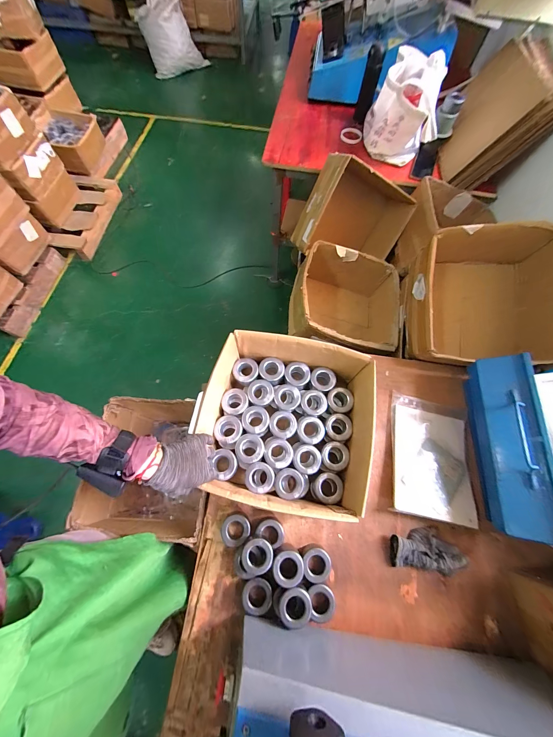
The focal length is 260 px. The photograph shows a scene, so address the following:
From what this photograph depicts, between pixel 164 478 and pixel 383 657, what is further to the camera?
pixel 383 657

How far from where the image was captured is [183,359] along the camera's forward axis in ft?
4.747

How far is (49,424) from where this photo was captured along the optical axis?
1.108ft

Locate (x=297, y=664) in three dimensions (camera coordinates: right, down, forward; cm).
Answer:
(3.5, 49.3, 44.6)

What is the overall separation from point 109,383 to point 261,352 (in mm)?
1116

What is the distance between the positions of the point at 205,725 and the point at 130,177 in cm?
267.8

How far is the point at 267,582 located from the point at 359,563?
0.206 meters

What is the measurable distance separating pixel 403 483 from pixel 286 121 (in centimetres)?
141.1

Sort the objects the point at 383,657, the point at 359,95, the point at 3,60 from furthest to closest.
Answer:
the point at 3,60 > the point at 359,95 > the point at 383,657

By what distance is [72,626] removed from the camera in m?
0.333

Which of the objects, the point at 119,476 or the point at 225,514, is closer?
the point at 119,476

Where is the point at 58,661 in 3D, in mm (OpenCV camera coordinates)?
(-254, 341, 311)

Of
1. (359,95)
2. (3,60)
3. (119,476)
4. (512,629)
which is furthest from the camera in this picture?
(3,60)

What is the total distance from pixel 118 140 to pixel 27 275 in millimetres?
1343

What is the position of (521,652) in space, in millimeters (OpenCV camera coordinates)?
(469, 544, 512)

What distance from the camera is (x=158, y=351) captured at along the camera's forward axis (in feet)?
4.745

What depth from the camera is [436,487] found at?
23.39 inches

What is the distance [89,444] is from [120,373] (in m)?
1.181

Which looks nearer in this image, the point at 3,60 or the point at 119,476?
the point at 119,476

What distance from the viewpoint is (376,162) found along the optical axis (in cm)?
101.8

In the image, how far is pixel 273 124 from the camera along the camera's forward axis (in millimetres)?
1132

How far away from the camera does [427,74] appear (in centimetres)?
83.0

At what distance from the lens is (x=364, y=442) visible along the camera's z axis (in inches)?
22.59
